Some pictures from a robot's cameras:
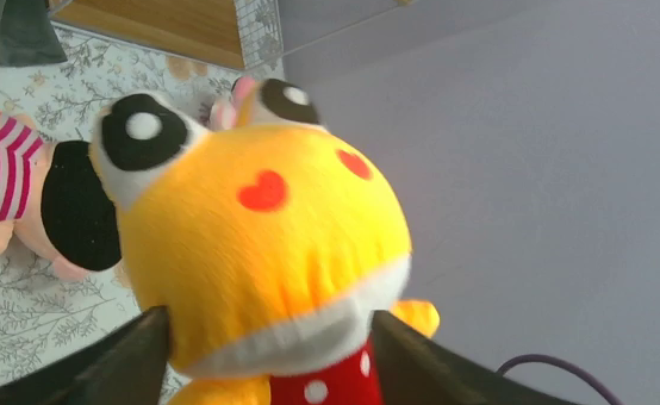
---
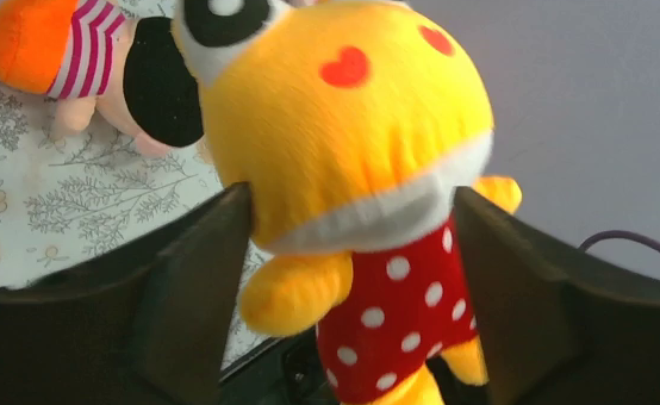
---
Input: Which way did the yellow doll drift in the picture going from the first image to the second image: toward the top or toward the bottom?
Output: toward the top
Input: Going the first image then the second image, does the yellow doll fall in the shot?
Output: no
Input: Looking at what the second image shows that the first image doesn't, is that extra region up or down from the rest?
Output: down
